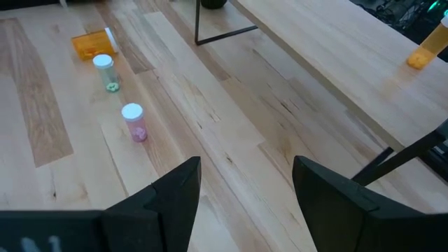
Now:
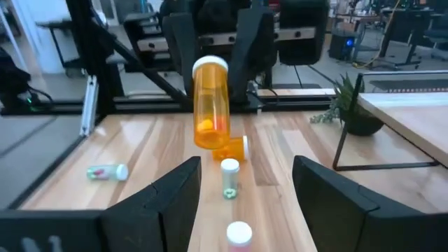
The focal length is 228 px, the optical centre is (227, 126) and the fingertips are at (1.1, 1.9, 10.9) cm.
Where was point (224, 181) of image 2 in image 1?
[103, 78]
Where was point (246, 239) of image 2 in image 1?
[139, 113]
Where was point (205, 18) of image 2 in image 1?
out of view
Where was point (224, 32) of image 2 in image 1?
out of view
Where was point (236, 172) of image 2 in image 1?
[111, 66]
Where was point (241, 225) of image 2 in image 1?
[132, 105]
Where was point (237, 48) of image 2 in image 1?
out of view
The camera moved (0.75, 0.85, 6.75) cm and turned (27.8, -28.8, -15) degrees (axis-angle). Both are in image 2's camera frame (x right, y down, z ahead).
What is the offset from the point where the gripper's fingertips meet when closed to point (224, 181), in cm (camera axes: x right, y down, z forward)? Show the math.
In image 1: (103, 78)
Lens distortion: small
Without the rotation = (103, 78) rotated by (-27.8, 28.8, 15) degrees = (229, 178)
Shift in x = 229 − 224 = 5 px, too small to triangulate
Estimated depth ≈ 34.9 cm
Right of the camera = (x − centre x) × depth / focal length = (224 − 227) × 34.9 / 228 = -0.5 cm
Down from the camera = (y − centre y) × depth / focal length = (181 − 126) × 34.9 / 228 = 8.4 cm
Offset = (right, down, depth) − fingertips = (-0.5, 8.4, 34.9) − (1.1, 1.9, 10.9) = (-1.6, 6.5, 24.0) cm
Between the fingers? no
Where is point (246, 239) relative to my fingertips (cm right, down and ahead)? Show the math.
In image 1: (139, 113)
Lens distortion: small
Without the rotation = (139, 113) rotated by (-27.8, 28.8, 15) degrees = (248, 220)
Shift in y = 220 − 239 = -19 px
Pixels from centre = 220 − 126 = 94 px
Depth = (focal length × move down − pixels from centre × move ahead) / shift = (228 × 0.85 − 94 × 6.75) / (-19) = (193.8 − 634.5) / (-19) = -440.7 / (-19) = 23.2 cm
Right of the camera = (x − centre x) × depth / focal length = (246 − 227) × 23.2 / 228 = 1.9 cm
Down from the camera = (y − centre y) × depth / focal length = (239 − 126) × 23.2 / 228 = 11.5 cm
Offset = (right, down, depth) − fingertips = (1.9, 11.5, 23.2) − (1.1, 1.9, 10.9) = (0.8, 9.6, 12.3) cm
Between the fingers? no
